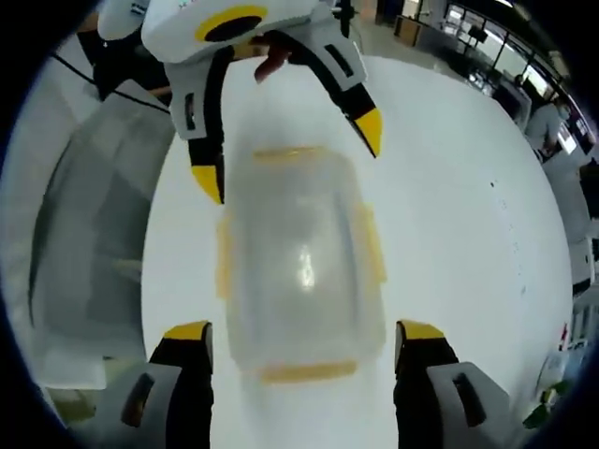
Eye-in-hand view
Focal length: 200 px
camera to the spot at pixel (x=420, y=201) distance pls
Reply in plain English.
About 22.6 centimeters from the camera.
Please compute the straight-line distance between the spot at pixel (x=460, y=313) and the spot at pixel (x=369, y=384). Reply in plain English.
Approximately 14.2 centimeters.
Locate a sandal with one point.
I can't see the sandal here.
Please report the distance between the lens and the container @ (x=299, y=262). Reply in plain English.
That's 20.5 centimeters.
